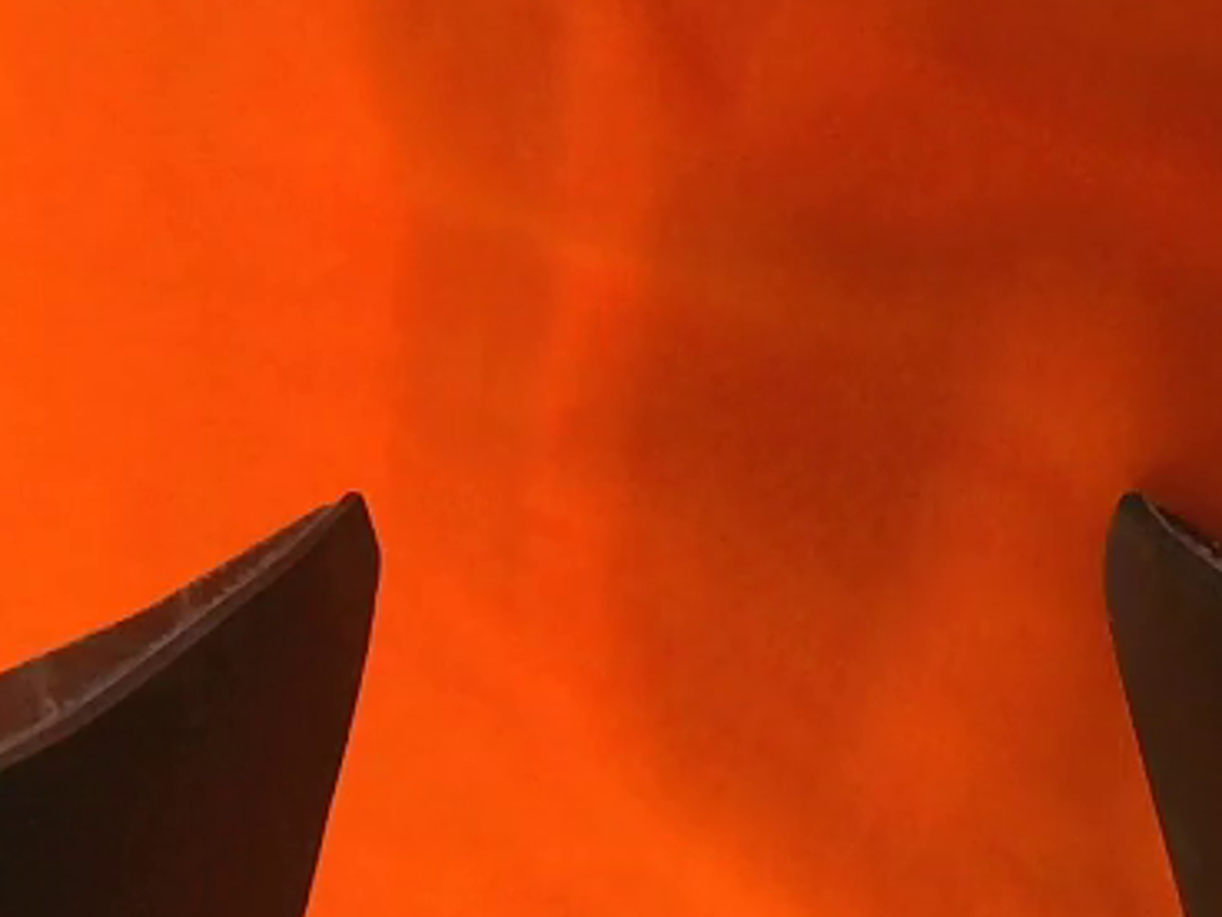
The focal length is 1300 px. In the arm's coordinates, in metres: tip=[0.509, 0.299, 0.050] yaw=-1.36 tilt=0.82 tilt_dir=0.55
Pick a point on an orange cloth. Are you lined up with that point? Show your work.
Orange cloth: at (735, 88)
Going straight down, the gripper lands at: (795, 501)
Error right in the image ≈ -0.005 m
Error up in the image ≈ 0.052 m
Image right, in the arm's axes = (cos(yaw), sin(yaw)) = (cos(-1.36), sin(-1.36)) = (0.209, -0.978)
Image up, in the arm's axes = (-sin(yaw), cos(yaw)) = (0.978, 0.209)
Move = error right × image right + error up × image up = -0.005 × (0.209, -0.978) + 0.052 × (0.978, 0.209) = (0.050, 0.016) m
Goal = tip + move = (0.509, 0.299) + (0.050, 0.016) = (0.559, 0.315) m
Length of the move = √(0.050² + 0.016²) = 0.052 m
Lined up (within 0.02 m)? 0.052 ≥ 0.02, so no
